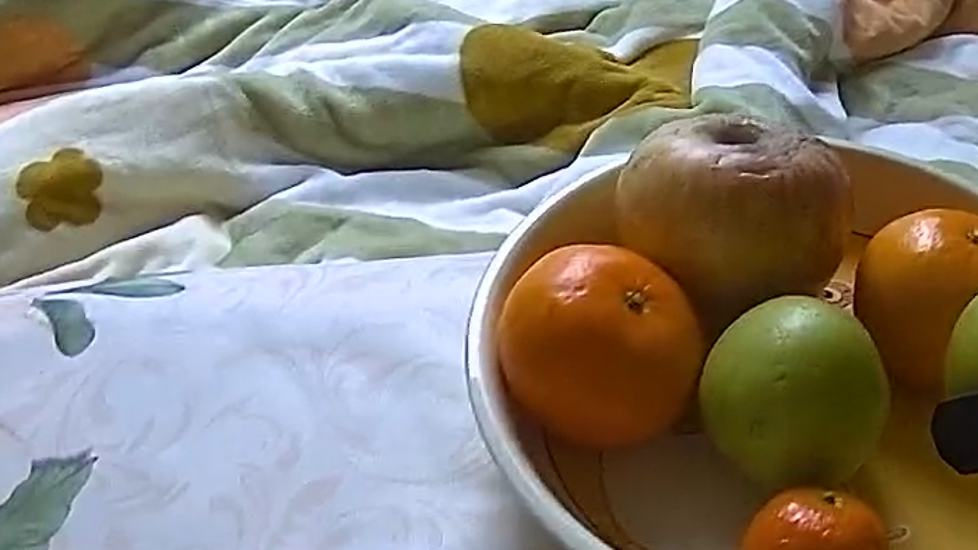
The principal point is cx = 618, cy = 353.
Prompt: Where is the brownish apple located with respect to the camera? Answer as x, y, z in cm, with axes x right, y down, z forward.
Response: [3.5, -4.7, 28.4]

